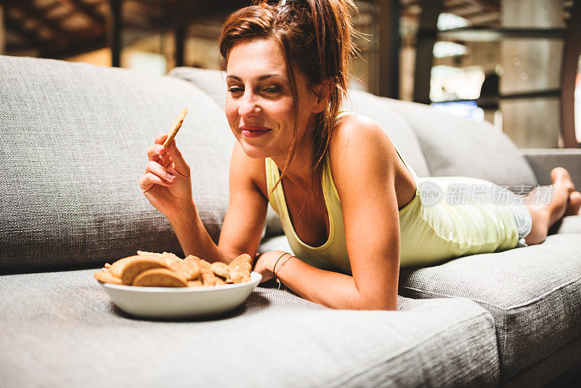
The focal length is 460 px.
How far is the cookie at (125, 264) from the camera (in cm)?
63.1
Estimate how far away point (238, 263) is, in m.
0.780
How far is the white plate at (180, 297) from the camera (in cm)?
62.1
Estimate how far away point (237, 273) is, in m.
0.683
